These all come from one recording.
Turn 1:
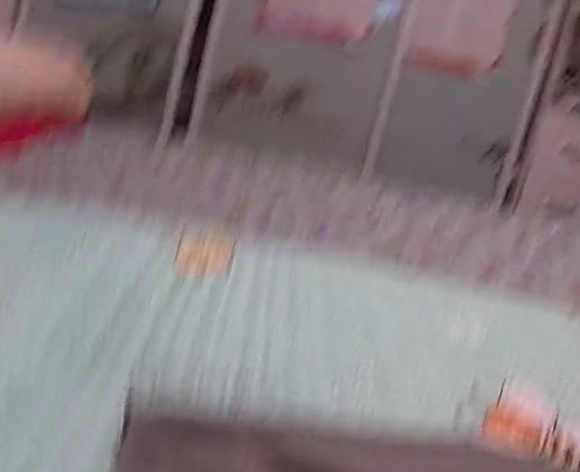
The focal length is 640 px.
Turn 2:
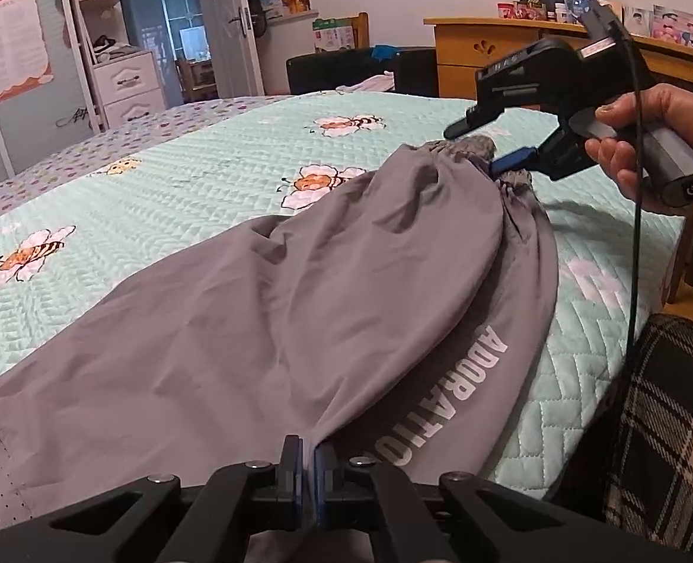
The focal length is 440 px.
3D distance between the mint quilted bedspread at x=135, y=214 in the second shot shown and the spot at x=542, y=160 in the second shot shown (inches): 18.0
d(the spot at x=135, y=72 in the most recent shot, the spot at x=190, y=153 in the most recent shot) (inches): 77.7
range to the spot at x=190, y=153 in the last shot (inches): 29.0
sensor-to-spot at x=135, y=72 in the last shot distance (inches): 84.5
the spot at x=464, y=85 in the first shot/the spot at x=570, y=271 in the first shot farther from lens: spot at x=464, y=85 in the first shot
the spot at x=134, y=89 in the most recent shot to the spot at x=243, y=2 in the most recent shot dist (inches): 34.9
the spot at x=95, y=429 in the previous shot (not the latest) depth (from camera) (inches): 16.7
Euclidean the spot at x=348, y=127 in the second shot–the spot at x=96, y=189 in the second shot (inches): 17.9
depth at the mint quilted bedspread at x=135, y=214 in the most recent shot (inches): 19.6
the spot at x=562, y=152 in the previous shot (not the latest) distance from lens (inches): 95.7
